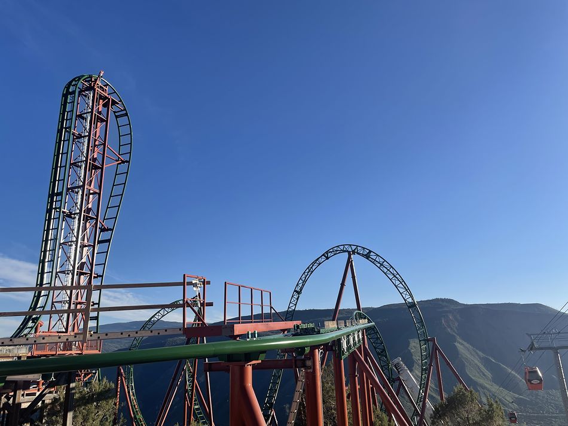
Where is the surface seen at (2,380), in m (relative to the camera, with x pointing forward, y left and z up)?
(3.91, 3.12, -1.86)

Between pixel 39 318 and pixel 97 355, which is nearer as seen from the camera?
pixel 97 355

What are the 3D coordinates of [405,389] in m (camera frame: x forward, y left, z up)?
(26.91, -9.26, -13.40)

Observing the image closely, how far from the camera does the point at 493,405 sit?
23.0m

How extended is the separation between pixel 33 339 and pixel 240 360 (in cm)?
595

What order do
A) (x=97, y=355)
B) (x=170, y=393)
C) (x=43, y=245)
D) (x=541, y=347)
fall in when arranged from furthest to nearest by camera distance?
(x=541, y=347) > (x=170, y=393) > (x=43, y=245) > (x=97, y=355)

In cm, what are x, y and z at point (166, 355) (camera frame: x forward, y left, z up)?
(451, 150, -182)

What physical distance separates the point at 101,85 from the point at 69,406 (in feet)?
55.2

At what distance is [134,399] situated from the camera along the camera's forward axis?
26422 mm

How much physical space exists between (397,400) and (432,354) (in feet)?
36.0

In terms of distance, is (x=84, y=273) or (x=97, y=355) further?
(x=84, y=273)

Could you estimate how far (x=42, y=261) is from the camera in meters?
15.8

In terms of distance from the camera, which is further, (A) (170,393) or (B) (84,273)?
(A) (170,393)

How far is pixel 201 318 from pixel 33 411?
880 centimetres

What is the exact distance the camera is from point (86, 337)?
21.7 ft

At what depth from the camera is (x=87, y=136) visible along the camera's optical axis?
1884cm

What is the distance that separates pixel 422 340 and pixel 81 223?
93.9ft

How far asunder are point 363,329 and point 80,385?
54.8 ft

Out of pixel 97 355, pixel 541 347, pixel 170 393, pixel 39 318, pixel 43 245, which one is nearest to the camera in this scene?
pixel 97 355

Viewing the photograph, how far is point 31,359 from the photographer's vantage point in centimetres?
371

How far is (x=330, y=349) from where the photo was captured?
12.3 m

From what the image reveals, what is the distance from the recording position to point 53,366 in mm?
3824

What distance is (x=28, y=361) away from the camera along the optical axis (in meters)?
3.69
